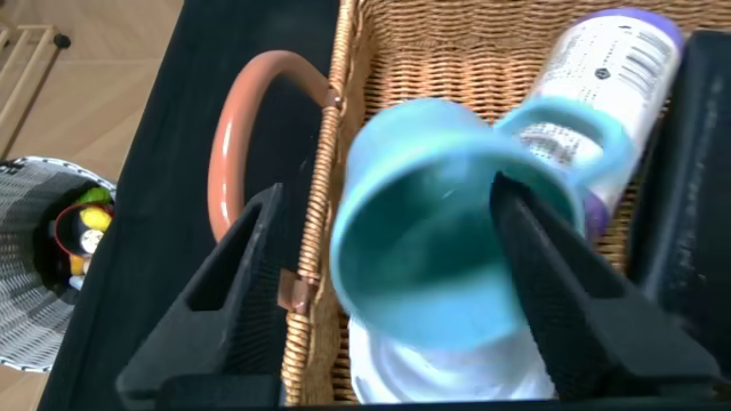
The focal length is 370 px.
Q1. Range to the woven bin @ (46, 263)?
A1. 0.984 m.

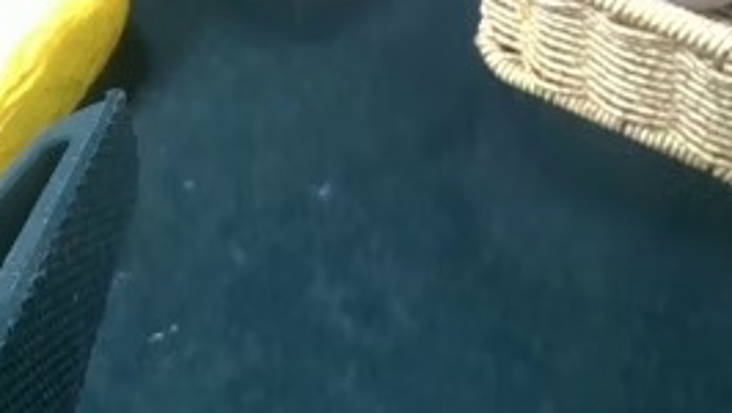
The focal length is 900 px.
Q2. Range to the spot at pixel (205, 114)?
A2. 0.344 m.

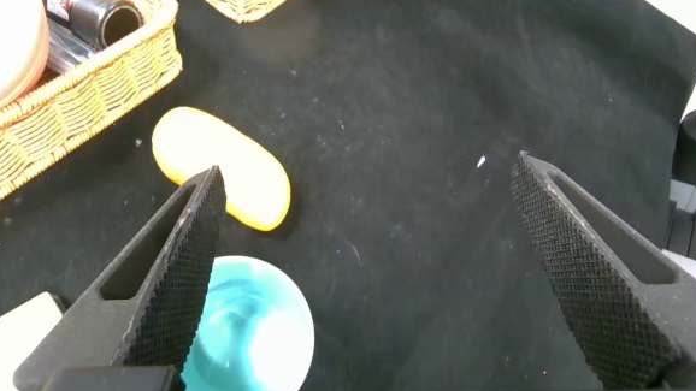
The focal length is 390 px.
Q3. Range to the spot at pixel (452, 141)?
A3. 0.393 m.

